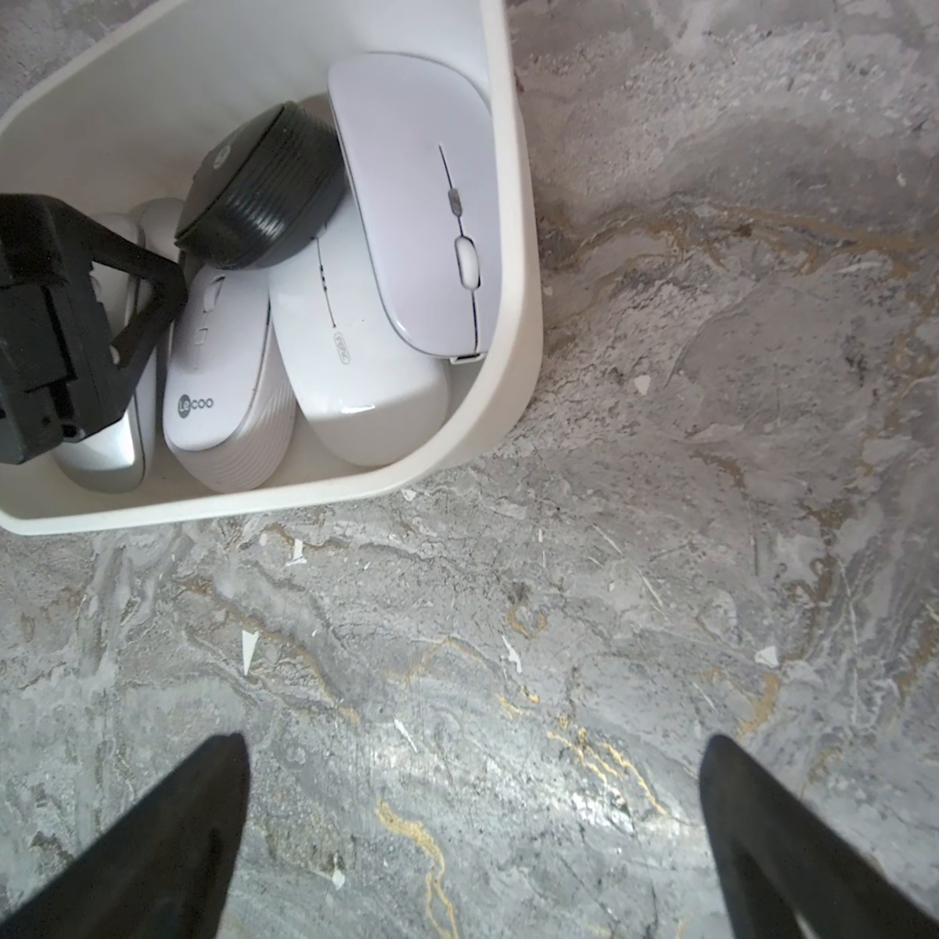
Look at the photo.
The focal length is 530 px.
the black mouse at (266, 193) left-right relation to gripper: Left.
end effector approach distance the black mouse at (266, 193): 13.0cm.
